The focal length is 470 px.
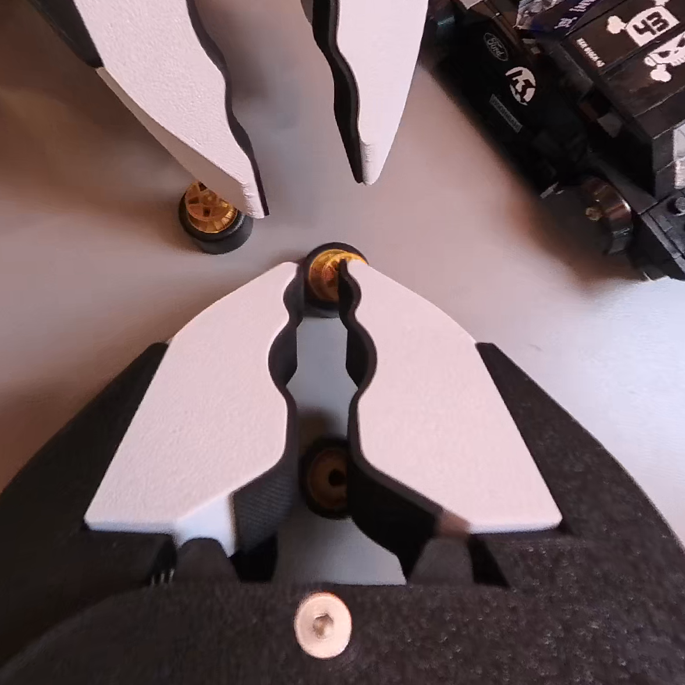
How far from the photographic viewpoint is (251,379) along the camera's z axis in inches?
3.43

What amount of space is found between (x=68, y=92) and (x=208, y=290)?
0.098 metres

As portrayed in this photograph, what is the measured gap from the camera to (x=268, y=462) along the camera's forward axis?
2.87 inches

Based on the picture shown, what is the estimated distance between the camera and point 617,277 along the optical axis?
169 mm

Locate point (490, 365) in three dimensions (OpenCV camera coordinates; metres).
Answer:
(0.028, 0.004, 0.092)

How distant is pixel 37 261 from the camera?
0.163 metres

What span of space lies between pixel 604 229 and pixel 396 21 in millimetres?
96

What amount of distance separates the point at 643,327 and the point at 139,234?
7.13 inches

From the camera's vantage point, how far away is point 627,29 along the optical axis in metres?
0.136

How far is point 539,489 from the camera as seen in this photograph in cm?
7.1

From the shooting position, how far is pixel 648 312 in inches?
6.61

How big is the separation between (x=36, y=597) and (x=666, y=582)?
75mm

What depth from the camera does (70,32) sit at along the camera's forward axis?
0.086 metres

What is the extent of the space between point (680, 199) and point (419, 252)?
80mm

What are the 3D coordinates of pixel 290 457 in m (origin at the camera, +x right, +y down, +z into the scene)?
(-0.008, 0.017, 0.075)

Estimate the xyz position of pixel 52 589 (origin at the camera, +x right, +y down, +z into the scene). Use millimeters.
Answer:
(-35, 29, 58)

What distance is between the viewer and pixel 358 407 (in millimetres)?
82
